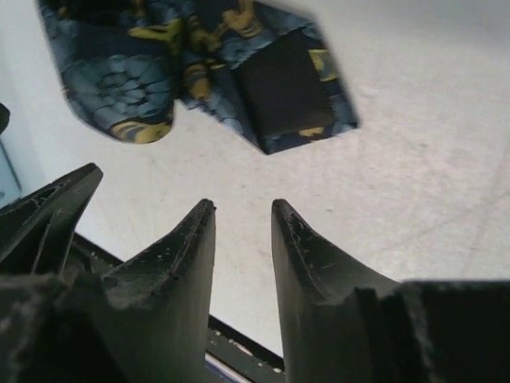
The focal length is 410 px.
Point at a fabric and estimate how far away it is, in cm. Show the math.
Location: (161, 40)
Edges: (51, 46), (337, 69)
Apparent span = sqrt((337 - 51)^2 + (69 - 46)^2) = 287 px
Actual span: about 13.9 cm
Depth = focal length * actual span / apparent span = 410 * 13.9 / 287 = 19.9 cm
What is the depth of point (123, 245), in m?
0.41
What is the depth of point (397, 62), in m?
0.18
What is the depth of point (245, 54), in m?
0.21
